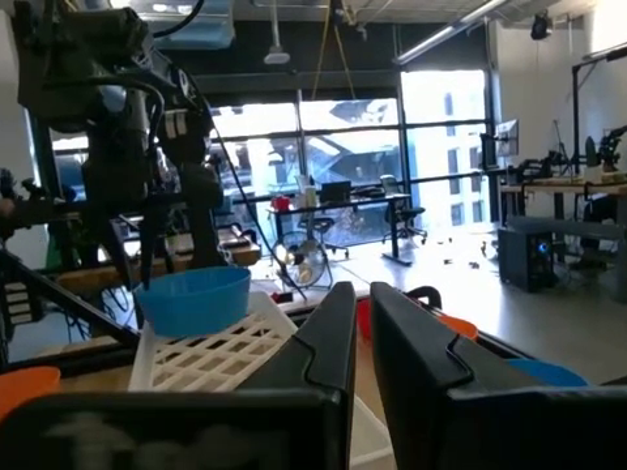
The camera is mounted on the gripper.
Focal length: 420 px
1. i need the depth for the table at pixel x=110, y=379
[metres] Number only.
0.69
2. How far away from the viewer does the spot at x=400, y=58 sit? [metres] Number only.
5.07
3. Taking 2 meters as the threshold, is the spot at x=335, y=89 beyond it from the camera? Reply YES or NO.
YES
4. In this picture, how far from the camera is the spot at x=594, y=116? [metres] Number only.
4.34
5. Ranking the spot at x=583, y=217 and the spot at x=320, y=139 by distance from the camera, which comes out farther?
spot at x=320, y=139
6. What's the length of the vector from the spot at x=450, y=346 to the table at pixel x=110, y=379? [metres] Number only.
0.74
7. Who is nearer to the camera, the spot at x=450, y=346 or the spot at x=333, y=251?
spot at x=450, y=346
